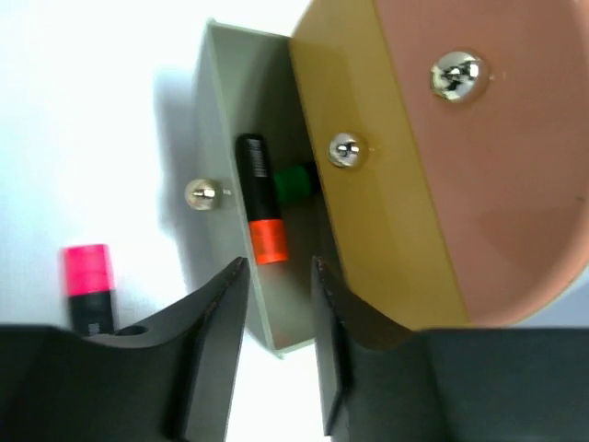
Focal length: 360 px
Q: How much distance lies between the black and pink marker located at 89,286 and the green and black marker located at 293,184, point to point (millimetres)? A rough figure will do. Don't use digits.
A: One hundred sixty-seven millimetres.
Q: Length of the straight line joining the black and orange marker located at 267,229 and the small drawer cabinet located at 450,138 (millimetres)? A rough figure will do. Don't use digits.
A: One hundred fifty-two millimetres.
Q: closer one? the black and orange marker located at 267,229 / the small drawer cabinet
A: The small drawer cabinet.
